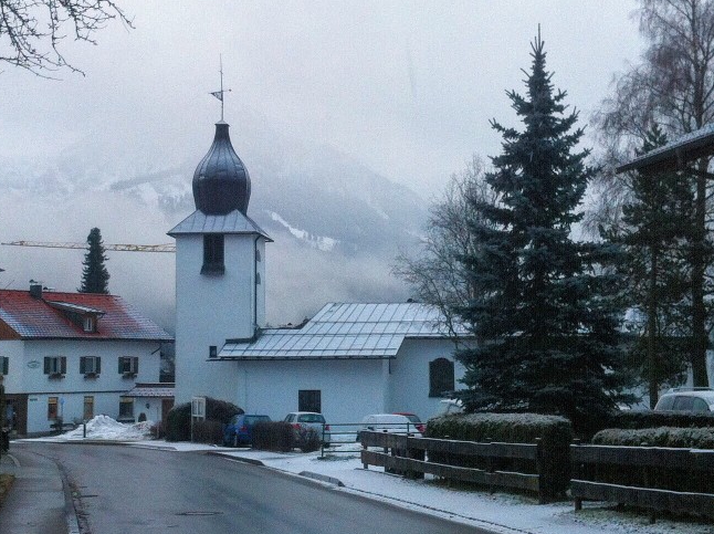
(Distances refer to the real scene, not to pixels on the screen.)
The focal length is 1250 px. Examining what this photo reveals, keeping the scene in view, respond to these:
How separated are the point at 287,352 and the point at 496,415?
1547 inches

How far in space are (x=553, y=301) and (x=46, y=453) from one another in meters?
24.5

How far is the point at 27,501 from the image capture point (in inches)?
855

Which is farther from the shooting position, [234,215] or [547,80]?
[234,215]

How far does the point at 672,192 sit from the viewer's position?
4052 cm

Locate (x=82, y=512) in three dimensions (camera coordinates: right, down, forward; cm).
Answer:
(-446, 398, 2036)

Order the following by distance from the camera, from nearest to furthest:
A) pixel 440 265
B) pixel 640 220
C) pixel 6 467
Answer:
pixel 6 467 → pixel 640 220 → pixel 440 265

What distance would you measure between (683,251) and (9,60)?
3439cm

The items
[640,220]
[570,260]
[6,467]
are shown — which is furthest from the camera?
[640,220]

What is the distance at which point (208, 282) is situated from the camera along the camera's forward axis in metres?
68.9

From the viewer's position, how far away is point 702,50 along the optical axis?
127 ft

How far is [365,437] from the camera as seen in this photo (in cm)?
3220

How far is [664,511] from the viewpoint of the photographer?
16.7 metres

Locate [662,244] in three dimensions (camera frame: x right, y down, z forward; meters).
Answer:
(9.58, -0.73, 40.35)

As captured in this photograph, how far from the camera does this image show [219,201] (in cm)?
7102

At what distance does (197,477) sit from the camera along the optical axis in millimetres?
30493

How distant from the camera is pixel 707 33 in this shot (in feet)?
126

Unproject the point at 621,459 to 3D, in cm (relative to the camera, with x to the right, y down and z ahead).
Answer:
(352, 256, 1733)

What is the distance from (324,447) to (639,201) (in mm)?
13550

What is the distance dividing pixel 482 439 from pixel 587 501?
3762 mm

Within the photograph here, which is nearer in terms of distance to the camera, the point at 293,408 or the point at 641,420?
the point at 641,420

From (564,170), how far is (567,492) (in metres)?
10.9

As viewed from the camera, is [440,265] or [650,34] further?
[440,265]
